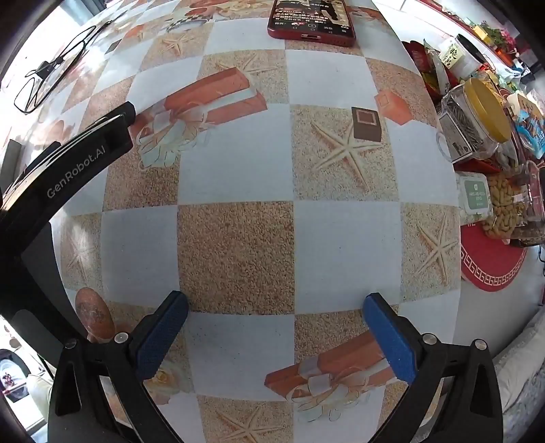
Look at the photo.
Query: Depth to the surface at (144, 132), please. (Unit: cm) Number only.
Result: 11.3
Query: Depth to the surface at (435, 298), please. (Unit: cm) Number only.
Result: 11.6
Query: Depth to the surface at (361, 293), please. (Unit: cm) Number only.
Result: 11.5
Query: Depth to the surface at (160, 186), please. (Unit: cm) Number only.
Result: 11.4
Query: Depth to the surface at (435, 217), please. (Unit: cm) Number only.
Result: 11.7
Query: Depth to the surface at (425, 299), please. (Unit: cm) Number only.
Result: 11.5
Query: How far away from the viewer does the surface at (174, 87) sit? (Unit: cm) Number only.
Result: 11.5
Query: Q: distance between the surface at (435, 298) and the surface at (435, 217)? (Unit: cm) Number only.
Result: 5.8
